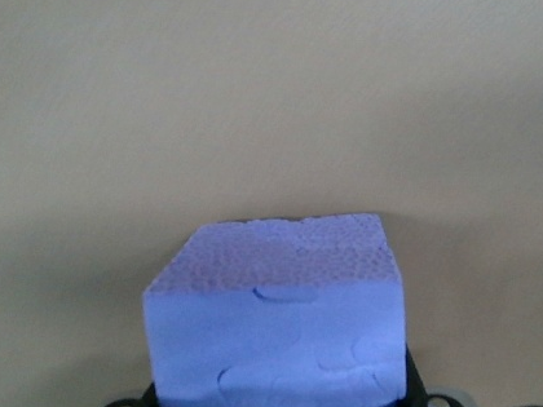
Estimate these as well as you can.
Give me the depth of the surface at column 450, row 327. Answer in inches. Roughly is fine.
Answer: Roughly 7 in from the viewpoint.
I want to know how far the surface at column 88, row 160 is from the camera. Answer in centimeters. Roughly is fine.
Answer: I'd say 17 cm.
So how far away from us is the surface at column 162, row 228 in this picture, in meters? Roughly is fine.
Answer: Approximately 0.18 m.
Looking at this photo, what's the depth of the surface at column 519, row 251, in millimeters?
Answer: 164 mm, roughly.
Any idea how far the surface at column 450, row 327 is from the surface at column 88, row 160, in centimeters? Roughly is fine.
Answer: I get 14 cm.
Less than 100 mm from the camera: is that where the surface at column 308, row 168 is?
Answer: No.
